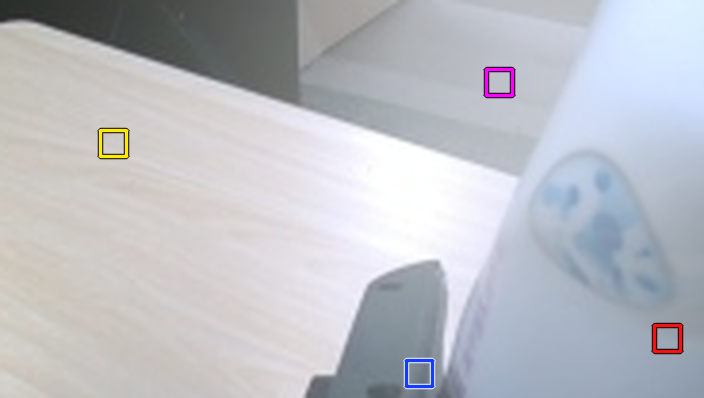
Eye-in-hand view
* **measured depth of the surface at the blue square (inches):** 3.2
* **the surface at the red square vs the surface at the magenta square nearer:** surface at the red square
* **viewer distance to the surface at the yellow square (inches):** 20.7
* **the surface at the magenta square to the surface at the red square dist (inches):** 74.0
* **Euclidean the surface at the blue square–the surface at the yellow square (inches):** 18.4
